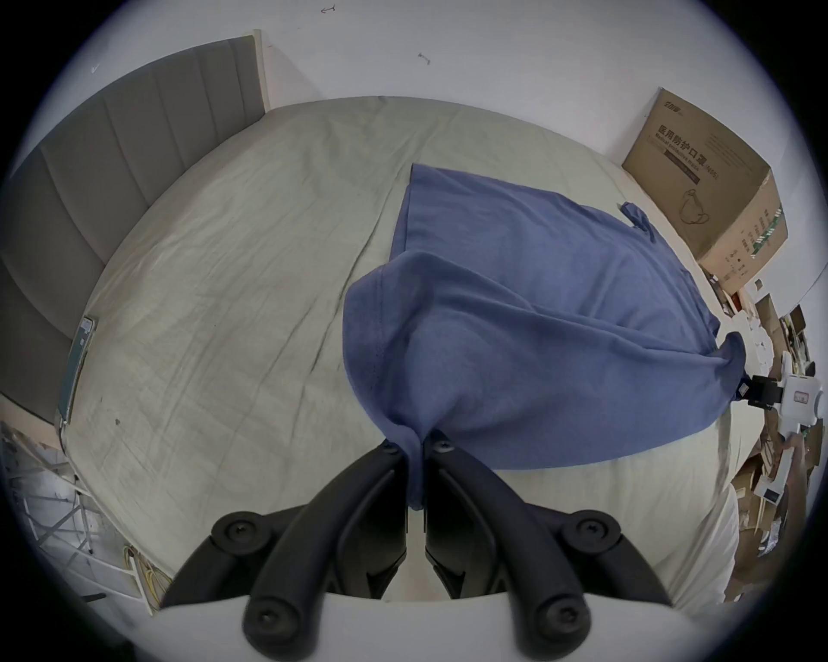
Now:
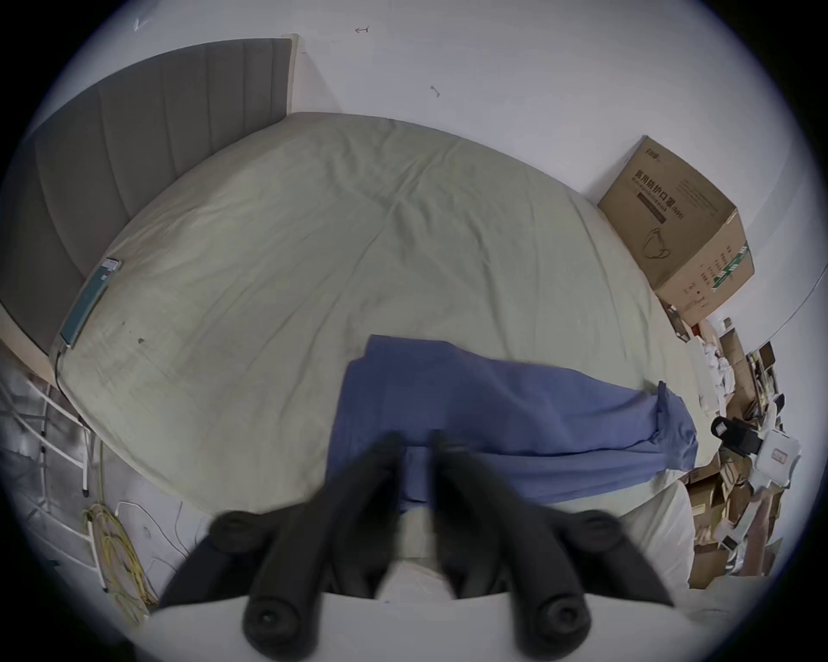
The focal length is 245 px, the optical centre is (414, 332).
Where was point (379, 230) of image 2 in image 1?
[373, 229]
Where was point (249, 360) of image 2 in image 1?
[219, 454]
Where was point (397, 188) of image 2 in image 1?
[393, 168]
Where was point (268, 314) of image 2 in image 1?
[230, 385]
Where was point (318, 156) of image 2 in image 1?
[294, 147]
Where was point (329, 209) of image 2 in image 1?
[304, 210]
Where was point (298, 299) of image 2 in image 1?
[266, 358]
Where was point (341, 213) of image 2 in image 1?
[320, 214]
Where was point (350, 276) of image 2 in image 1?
[335, 309]
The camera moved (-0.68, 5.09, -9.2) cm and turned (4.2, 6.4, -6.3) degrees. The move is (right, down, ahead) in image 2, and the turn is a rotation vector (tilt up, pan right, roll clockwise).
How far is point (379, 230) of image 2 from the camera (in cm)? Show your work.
Same point in image 1: (373, 229)
Lens distortion: small
Corrected for the turn = (373, 229) rotated by (-4.2, -6.4, 6.3) degrees = (357, 242)
Shift in x = 357 − 379 = -22 px
Pixels from centre = 357 − 414 = -57 px
Depth = (focal length × move right − pixels from centre × move ahead) ÷ shift = (245 × (-0.68) − (-57) × (-9.2)) ÷ (-22) = (-166.6 − 524.4) ÷ (-22) = -691 ÷ (-22) = 31.4 cm
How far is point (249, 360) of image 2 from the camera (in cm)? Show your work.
Same point in image 1: (219, 454)
Lens distortion: too large to triangulate
Depth ≈ 19.0 cm
